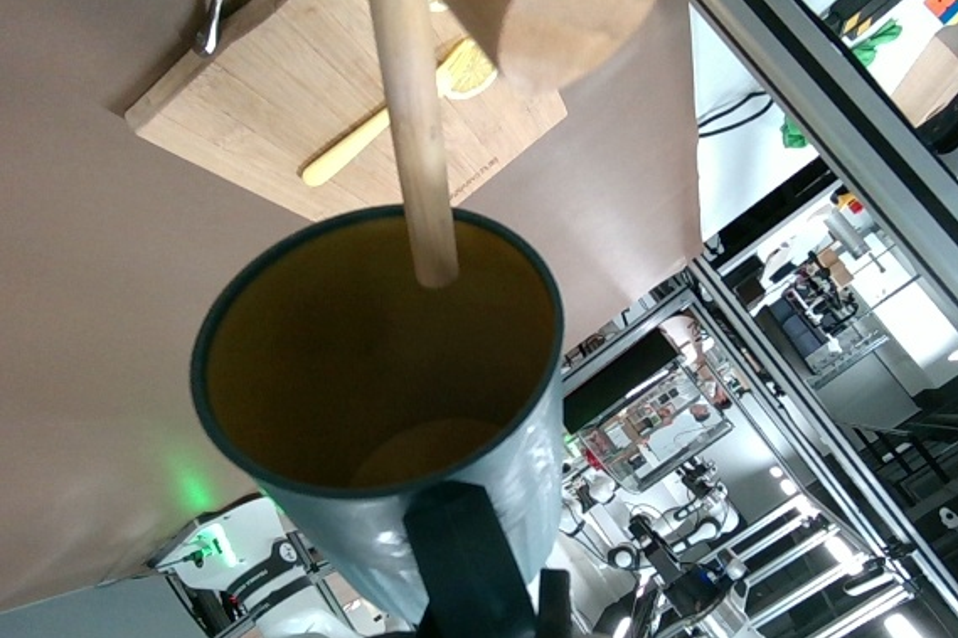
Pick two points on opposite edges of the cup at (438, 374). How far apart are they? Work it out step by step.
Real size ~ 8.0 cm
Edges: (291, 517), (547, 268)
Size in pixels = sqrt((547 - 291)**2 + (517 - 268)**2) = 357 px
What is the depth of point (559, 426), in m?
0.164
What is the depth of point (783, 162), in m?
1.421
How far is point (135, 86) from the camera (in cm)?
37.1
